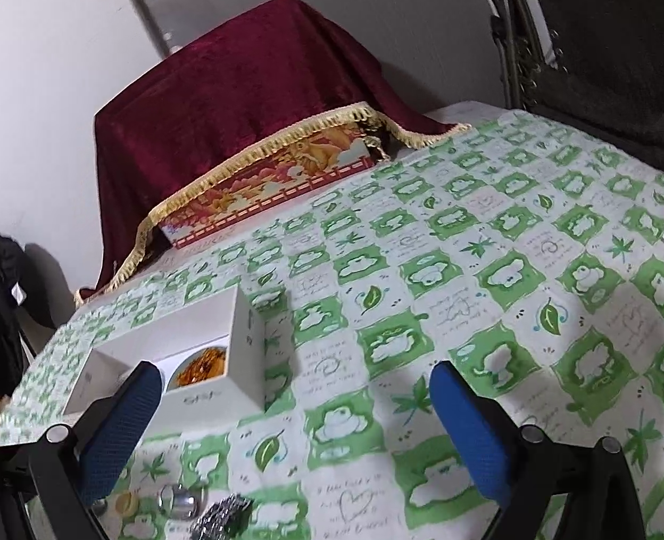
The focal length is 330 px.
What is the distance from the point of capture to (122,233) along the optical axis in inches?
20.74

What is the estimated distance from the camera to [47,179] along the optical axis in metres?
0.671

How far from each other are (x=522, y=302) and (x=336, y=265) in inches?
6.56

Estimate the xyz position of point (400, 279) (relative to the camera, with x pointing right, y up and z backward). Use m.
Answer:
(0.054, -0.007, -0.250)

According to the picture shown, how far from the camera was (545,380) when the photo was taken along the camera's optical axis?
139 mm

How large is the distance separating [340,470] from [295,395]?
0.064m

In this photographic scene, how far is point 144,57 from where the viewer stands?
0.557 metres

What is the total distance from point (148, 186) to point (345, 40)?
0.406 m

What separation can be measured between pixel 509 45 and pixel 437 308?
0.643 meters

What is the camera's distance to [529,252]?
0.708ft

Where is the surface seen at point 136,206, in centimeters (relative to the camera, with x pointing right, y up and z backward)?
(-36.9, 12.3, -53.4)

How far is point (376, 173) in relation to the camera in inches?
17.28

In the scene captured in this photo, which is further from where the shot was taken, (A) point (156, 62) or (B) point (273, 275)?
(A) point (156, 62)

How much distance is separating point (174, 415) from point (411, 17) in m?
0.835

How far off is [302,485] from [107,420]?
4.72 inches

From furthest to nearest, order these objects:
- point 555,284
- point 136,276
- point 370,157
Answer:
point 136,276 → point 370,157 → point 555,284

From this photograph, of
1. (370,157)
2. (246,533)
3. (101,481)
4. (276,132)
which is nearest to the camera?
(101,481)

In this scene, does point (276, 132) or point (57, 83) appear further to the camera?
point (57, 83)

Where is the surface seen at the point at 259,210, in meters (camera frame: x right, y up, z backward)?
(-0.122, 0.102, -0.544)

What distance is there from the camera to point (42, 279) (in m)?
0.830

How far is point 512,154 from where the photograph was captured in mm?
346

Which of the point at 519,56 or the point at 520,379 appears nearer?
the point at 520,379

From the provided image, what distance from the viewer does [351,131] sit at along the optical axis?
18.73 inches
